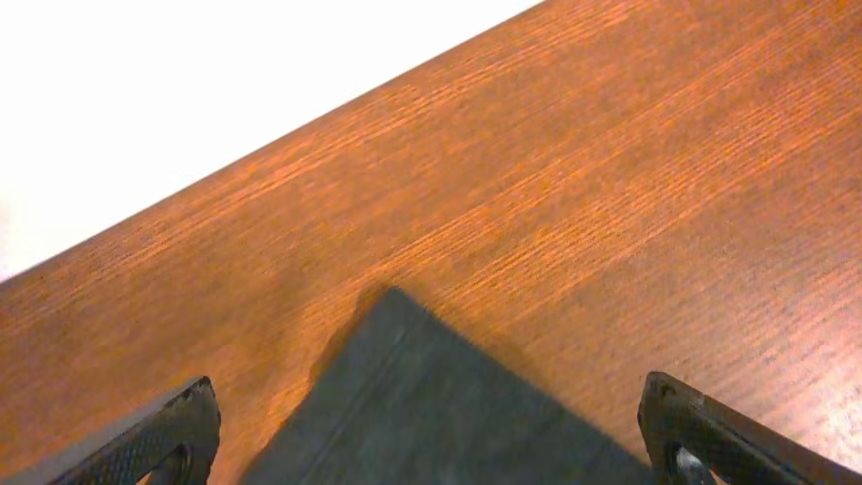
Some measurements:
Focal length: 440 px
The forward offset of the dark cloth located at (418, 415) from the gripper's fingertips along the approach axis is 0.073 m.
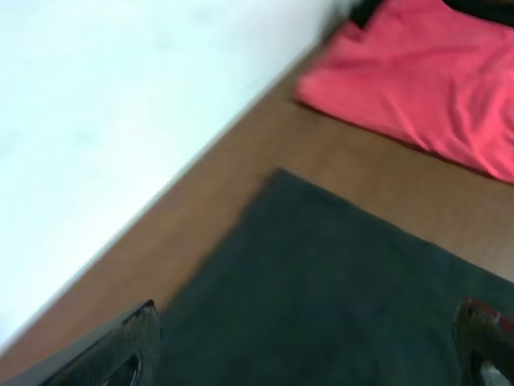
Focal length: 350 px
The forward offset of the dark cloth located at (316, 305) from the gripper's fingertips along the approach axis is 0.131 m.
